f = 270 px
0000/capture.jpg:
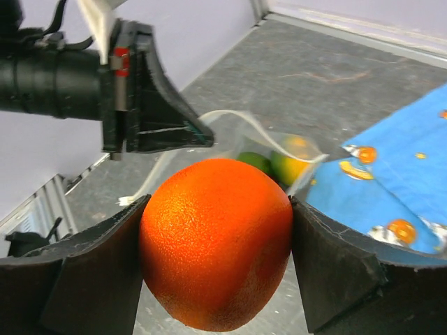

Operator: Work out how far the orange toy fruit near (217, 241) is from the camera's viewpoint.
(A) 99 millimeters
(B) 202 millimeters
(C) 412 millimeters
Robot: A
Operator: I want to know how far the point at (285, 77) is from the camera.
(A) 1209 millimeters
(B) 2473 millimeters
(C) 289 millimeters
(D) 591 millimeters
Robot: D
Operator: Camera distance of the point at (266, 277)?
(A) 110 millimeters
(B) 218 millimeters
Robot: A
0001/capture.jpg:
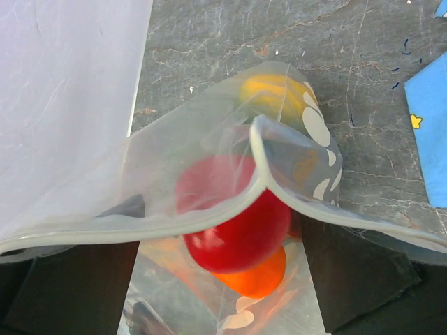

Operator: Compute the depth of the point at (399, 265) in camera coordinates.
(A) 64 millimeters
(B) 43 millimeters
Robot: A
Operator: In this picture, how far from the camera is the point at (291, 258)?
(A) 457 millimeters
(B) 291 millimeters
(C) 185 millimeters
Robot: B
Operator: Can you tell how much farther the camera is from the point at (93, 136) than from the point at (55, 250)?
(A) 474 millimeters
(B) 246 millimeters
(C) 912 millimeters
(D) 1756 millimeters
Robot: A
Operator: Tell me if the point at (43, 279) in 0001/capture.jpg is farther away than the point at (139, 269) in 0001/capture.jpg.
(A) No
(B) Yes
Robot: A
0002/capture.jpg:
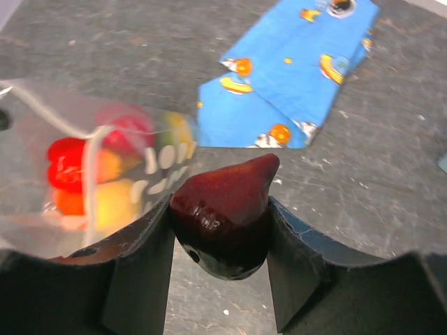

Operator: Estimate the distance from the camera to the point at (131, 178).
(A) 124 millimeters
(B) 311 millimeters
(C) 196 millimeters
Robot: B
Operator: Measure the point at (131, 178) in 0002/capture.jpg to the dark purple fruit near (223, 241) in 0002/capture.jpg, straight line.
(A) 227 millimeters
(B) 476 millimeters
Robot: A
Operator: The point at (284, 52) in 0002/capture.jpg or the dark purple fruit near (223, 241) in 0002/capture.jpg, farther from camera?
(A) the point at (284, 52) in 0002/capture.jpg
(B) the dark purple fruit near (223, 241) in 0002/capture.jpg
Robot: A
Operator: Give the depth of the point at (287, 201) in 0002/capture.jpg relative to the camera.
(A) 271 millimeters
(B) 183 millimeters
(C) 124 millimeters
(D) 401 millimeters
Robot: D
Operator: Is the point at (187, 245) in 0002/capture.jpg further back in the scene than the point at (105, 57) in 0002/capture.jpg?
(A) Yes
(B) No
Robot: B
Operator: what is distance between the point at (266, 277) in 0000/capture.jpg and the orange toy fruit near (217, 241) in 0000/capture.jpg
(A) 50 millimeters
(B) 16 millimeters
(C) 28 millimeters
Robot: C
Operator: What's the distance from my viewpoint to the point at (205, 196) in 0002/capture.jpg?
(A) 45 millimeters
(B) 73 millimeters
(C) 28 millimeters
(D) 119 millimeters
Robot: D
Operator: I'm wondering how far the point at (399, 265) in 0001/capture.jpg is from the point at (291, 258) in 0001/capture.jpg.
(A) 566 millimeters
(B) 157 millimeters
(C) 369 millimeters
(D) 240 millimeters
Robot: D
